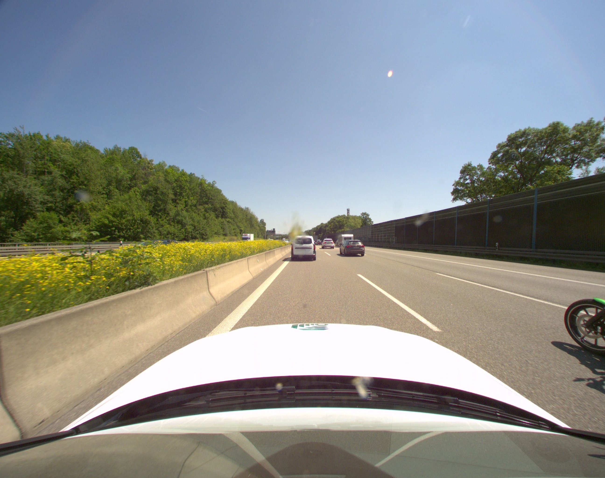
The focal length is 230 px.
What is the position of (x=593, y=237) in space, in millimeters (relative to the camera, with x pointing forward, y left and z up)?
(12241, -15504, -6)

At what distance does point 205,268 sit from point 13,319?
3.34 m

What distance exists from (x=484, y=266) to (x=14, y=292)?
15842 millimetres

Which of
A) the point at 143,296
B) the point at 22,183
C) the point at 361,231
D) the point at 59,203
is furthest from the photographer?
the point at 361,231

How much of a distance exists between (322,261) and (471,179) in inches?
1765

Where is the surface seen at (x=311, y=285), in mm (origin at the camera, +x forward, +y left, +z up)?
(7594, -178, -1570)

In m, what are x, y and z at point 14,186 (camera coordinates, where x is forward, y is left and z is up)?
(29.62, 38.28, 6.60)

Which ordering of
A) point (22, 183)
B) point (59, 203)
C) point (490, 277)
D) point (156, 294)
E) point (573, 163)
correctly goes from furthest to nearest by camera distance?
1. point (59, 203)
2. point (573, 163)
3. point (22, 183)
4. point (490, 277)
5. point (156, 294)

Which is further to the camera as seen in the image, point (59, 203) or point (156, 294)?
point (59, 203)

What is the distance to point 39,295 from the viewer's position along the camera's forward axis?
225cm

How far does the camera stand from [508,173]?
4599 cm

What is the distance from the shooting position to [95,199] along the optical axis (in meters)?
40.8

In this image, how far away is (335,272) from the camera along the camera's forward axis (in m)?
10.3

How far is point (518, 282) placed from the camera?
764 centimetres

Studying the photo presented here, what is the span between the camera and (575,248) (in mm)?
13099

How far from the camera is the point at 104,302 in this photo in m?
2.64

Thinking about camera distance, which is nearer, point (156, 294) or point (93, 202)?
point (156, 294)

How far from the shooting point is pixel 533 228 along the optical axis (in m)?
15.6

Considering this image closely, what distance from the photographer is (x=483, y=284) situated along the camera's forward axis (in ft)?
24.2

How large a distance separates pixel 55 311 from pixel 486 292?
8738 millimetres

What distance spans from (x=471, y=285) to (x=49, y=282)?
369 inches

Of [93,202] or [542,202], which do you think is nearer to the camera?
[542,202]

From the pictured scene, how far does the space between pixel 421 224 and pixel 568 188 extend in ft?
56.1
